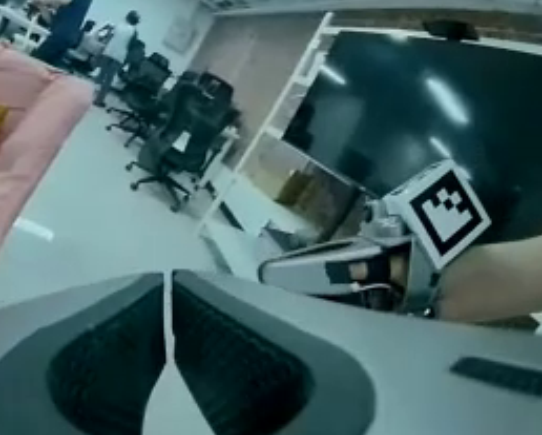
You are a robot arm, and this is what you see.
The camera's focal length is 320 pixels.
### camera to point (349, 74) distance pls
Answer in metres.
1.522 m, roughly.

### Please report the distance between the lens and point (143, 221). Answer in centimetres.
Looks like 214.9 cm.

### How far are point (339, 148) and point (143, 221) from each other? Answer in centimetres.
Around 141.8 cm.

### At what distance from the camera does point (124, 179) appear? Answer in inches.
Point (124, 179) sits about 99.4 in away.

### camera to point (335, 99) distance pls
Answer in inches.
About 61.1 in.

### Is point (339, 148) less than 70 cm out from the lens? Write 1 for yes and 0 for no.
0

